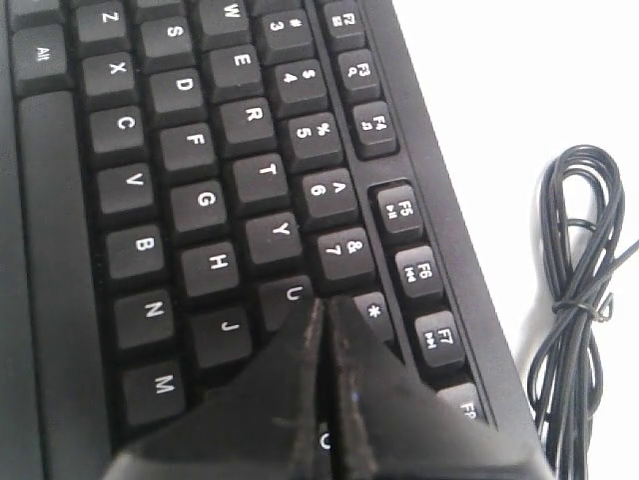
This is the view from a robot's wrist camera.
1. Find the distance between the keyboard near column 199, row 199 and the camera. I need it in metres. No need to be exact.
0.14
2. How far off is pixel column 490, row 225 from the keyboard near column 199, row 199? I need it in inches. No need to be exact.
4
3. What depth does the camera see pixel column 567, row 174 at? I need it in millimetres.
180
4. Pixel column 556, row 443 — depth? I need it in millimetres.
140
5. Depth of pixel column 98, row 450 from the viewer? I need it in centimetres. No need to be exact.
12
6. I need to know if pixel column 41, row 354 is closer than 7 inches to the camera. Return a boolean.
True
